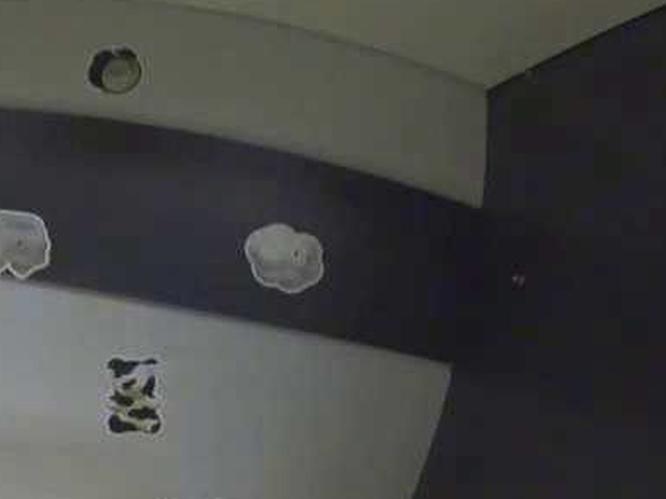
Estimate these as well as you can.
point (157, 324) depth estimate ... 11.8 in
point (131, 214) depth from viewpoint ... 11.9 in
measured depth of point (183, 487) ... 11.4 in
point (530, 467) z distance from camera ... 9.9 in
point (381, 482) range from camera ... 13.1 in
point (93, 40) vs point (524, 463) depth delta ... 2.2 in
